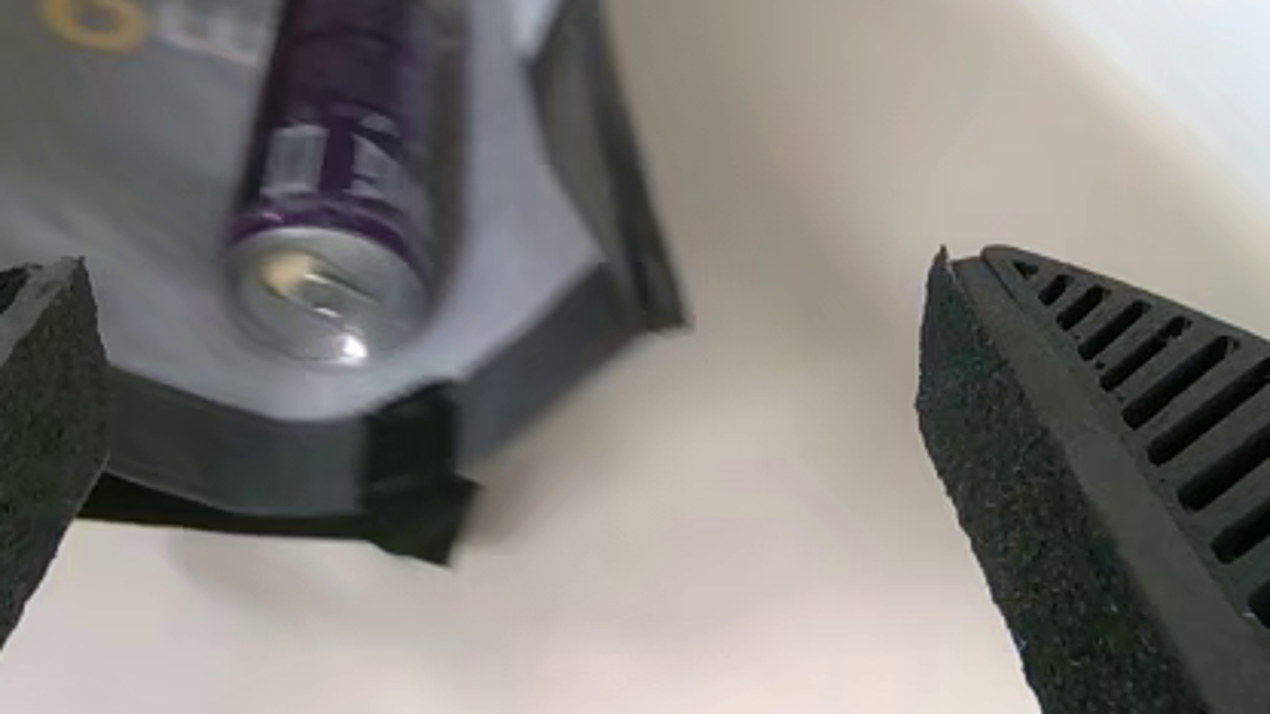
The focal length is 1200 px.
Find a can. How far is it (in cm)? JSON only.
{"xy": [331, 242], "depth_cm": 31.3}
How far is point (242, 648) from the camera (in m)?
0.366
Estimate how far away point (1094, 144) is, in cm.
45.6
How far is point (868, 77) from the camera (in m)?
0.474
